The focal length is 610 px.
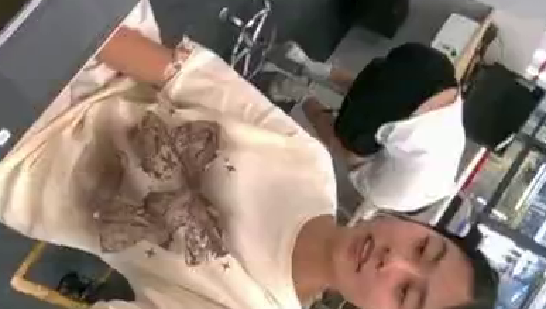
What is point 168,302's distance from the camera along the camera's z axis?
3.008 feet

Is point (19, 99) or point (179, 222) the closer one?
point (19, 99)

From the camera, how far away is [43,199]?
958mm

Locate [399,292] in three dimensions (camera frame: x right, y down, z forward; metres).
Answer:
(0.176, 0.195, 0.864)

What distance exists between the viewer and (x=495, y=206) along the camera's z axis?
520.7 cm

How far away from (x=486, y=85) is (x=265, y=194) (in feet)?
6.983

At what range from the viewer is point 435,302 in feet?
2.810

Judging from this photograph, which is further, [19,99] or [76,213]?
[76,213]

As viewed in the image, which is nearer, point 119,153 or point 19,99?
point 19,99

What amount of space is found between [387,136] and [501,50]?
3.564 feet

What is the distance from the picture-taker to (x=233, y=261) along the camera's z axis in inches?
36.36

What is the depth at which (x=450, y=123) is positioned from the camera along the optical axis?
6.876 ft

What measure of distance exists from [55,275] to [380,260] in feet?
5.175

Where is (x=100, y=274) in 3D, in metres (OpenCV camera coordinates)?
(-0.670, 0.465, 2.290)

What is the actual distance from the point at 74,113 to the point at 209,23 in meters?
1.244

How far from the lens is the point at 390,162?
85.98 inches

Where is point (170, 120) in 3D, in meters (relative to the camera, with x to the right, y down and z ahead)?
(-0.166, -0.053, 0.974)

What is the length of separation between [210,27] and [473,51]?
3.762ft

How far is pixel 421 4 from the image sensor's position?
2.856 m

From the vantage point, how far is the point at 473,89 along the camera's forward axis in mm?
2822

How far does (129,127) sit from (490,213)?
185.56 inches
